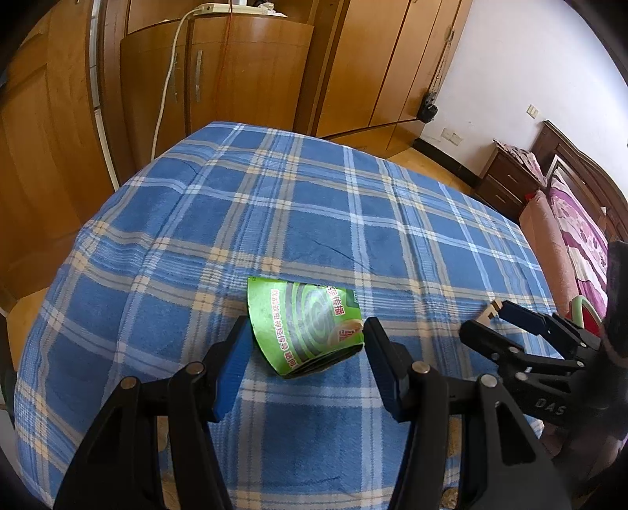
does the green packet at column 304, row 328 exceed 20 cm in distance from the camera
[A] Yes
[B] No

[B]

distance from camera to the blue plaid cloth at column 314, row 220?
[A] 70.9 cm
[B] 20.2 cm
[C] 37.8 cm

[B]

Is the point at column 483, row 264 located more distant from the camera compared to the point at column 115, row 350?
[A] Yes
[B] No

[A]

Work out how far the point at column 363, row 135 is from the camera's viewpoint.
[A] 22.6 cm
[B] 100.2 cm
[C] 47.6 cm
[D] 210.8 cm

[B]

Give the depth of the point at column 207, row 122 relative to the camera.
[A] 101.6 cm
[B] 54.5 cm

[B]

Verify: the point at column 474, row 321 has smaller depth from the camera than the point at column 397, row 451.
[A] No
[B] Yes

[A]

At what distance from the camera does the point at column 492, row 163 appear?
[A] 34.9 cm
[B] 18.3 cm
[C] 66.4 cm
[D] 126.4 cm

[D]

